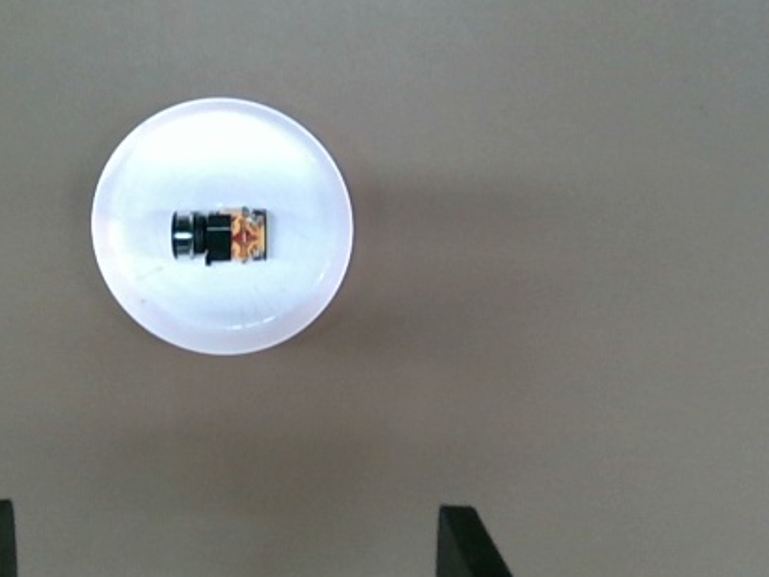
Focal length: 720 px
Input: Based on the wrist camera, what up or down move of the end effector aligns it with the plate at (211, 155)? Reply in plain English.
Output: From the hand camera's perspective, the plate at (211, 155) is offset from the gripper centerline by 94 mm up.
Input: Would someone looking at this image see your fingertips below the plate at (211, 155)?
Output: Yes.
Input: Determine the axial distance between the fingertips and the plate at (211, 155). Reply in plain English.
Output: In the gripper's forward direction, the gap from the tips to the plate at (211, 155) measures 359 mm.
